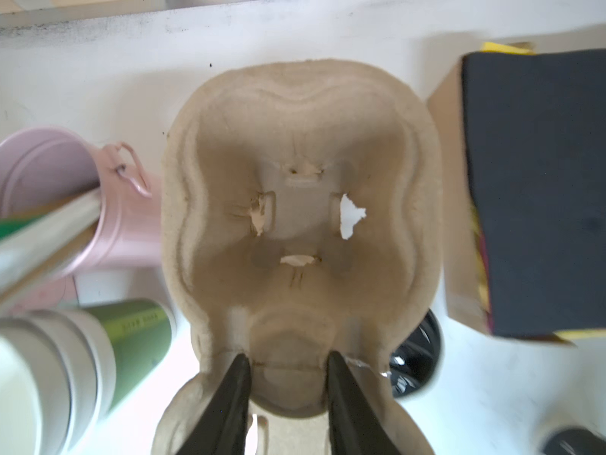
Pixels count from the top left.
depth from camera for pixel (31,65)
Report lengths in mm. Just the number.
282
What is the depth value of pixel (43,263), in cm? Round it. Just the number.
11
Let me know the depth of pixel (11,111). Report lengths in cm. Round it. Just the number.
28
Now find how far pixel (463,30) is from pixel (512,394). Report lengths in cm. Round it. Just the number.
34
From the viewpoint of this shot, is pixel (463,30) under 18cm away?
no
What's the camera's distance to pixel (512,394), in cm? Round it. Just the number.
24
